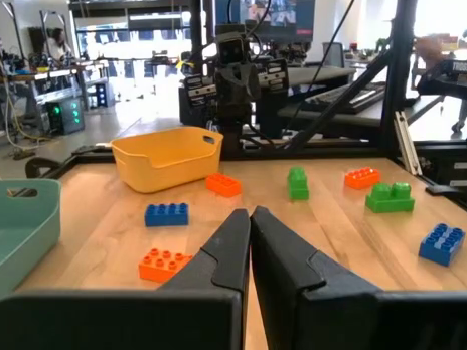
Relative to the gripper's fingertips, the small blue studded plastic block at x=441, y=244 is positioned 0.248 m to the right, 0.153 m down and 0.230 m forward.
